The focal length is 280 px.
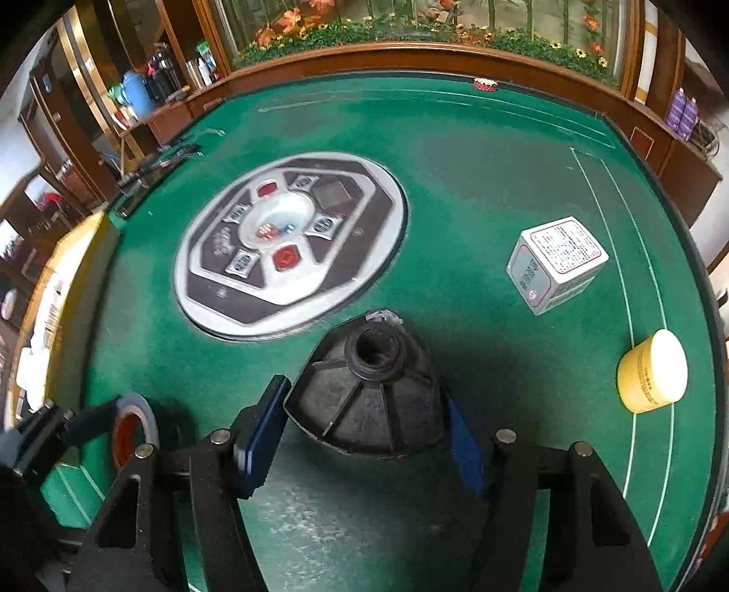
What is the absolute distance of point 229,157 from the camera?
0.938 feet

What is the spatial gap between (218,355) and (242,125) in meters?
0.38

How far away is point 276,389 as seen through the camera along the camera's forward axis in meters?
0.10

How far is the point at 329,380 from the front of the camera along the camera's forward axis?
0.359 feet

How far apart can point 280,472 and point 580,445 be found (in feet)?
0.43

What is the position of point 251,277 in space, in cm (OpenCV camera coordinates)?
(-7.6, -2.0, 17.9)

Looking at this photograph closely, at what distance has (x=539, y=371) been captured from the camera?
0.409 ft

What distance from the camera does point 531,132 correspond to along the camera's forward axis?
24.0cm

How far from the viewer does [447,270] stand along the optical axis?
0.532 feet

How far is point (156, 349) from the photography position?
163 millimetres

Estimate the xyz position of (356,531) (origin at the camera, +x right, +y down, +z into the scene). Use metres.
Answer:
(-0.003, 0.105, 0.100)

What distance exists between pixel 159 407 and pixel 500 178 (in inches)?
12.35

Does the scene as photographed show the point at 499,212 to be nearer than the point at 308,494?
No

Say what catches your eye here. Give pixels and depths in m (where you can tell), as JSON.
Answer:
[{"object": "white carton", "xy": [556, 263], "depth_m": 0.114}, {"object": "yellow jar", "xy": [651, 370]}, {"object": "round control panel", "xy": [291, 245], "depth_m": 0.188}]

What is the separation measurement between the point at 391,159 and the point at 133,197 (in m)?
0.37

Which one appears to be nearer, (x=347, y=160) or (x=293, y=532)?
(x=293, y=532)

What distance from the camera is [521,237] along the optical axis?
126 mm

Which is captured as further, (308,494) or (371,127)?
(371,127)
